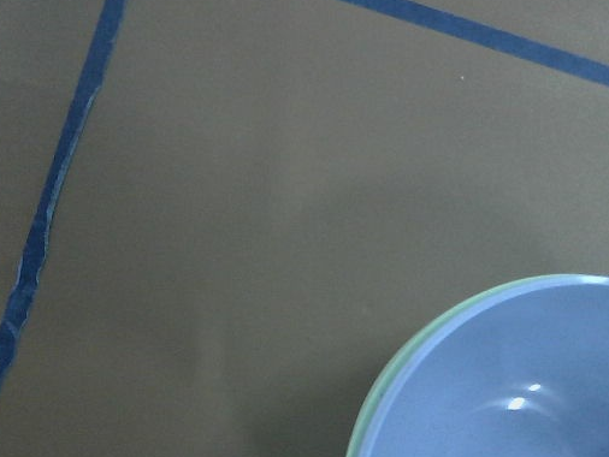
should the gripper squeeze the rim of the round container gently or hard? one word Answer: Gently
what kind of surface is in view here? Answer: It's a plain, dull grey-brown surface with strips of blue tape on it.
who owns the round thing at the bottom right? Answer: Can't tell from the photo.
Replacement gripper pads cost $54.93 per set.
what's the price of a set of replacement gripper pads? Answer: A set of replacement gripper pads costs $54.93.
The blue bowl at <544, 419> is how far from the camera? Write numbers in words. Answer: twenty-two centimetres
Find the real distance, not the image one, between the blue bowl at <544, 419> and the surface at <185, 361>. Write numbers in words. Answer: fifteen centimetres
